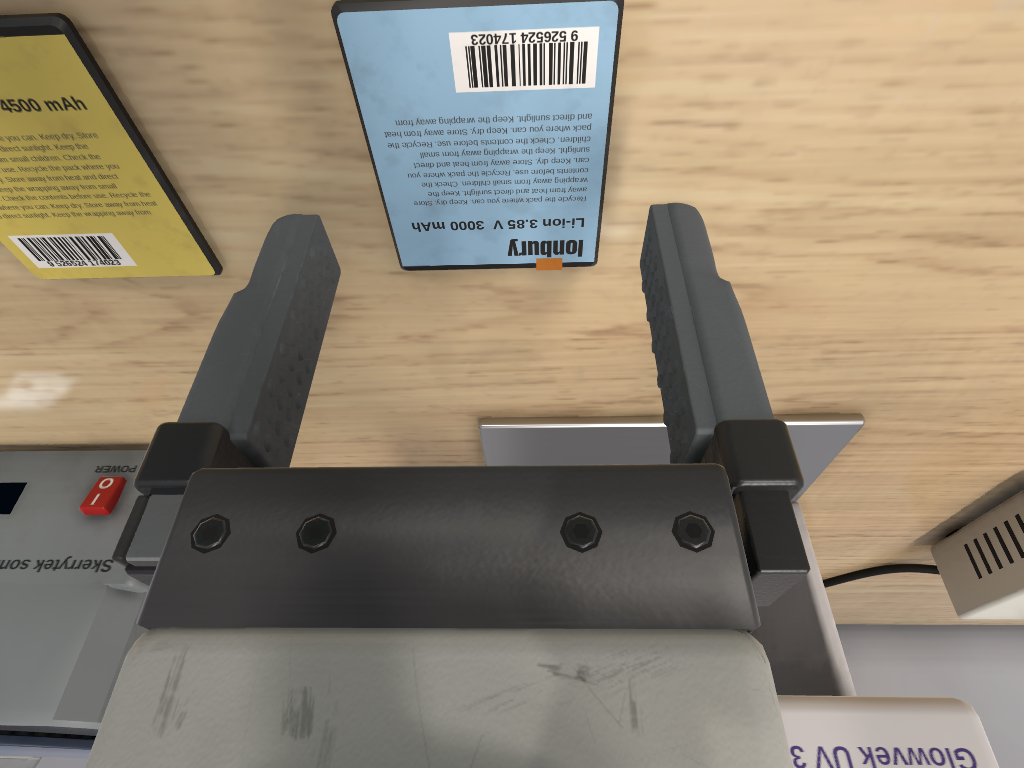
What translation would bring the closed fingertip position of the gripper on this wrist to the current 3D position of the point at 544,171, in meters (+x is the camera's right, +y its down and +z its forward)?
(0.014, -0.024, 0.024)

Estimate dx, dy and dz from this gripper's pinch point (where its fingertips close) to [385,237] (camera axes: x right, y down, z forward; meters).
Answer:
(-0.033, -0.013, 0.049)

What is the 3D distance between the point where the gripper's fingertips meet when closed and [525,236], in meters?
0.045

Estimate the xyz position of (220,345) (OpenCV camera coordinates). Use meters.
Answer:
(-0.051, -0.007, 0.099)

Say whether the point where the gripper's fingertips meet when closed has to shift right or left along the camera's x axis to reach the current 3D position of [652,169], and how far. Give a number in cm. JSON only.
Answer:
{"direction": "right", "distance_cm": 4.4}

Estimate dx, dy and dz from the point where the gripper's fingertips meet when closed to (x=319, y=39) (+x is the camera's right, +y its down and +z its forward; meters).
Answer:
(-0.038, -0.046, 0.002)

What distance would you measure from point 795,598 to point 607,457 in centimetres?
13.3

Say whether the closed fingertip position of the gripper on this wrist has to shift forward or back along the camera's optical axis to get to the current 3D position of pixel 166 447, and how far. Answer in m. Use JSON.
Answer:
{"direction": "back", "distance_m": 0.041}

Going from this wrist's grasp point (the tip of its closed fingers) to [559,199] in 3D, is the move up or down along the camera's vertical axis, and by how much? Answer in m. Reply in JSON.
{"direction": "up", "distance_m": 0.019}

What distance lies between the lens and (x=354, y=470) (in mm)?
73

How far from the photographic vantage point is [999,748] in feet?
1.660

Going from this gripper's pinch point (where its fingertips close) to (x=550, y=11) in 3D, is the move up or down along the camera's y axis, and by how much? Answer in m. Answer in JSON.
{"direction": "up", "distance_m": 0.046}

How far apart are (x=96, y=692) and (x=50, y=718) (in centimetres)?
1.5

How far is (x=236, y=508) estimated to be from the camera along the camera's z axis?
0.232ft

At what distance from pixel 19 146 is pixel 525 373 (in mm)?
167

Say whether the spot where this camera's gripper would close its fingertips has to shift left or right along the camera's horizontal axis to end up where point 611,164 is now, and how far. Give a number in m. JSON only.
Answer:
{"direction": "right", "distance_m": 0.033}

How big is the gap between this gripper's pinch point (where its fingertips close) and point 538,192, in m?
0.038

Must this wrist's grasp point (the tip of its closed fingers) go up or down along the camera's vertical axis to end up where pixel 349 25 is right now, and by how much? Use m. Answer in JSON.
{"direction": "up", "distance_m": 0.045}

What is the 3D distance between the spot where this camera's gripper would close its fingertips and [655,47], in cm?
5.8

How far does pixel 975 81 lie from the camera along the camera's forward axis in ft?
0.440
